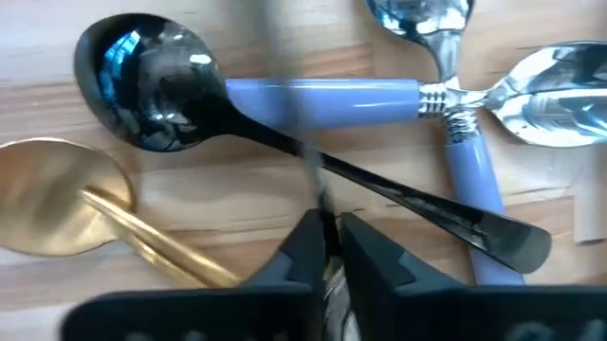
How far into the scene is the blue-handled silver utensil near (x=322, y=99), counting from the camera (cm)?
approx. 8.8 cm

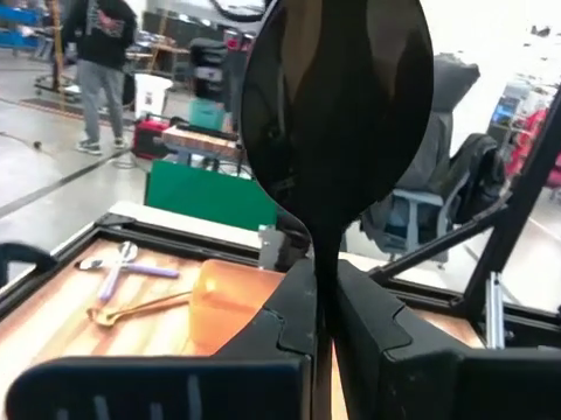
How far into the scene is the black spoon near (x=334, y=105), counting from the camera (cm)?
approx. 8.9 cm

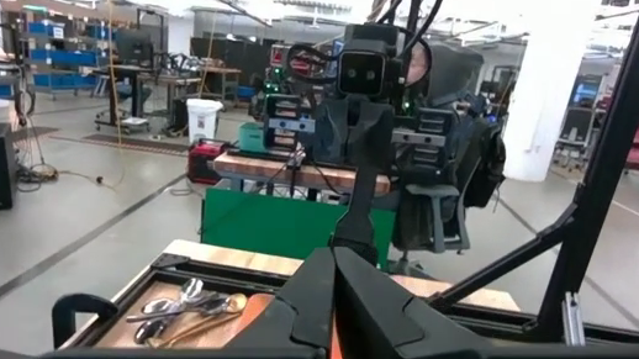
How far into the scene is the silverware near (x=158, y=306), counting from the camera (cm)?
approx. 66.4 cm

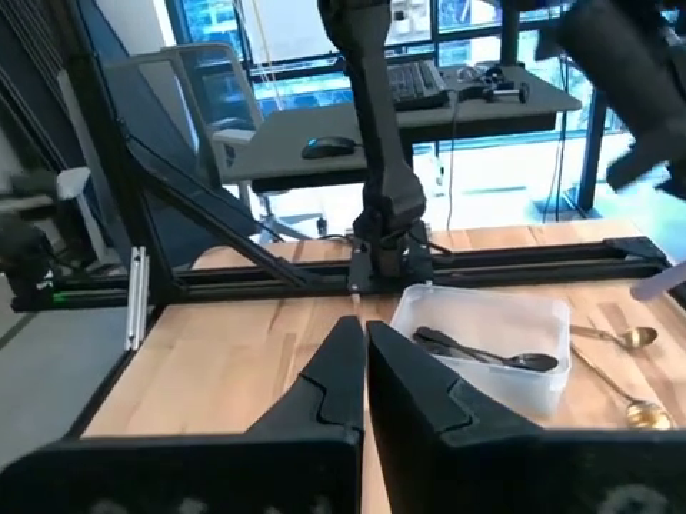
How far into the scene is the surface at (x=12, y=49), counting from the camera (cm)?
approx. 237.1 cm

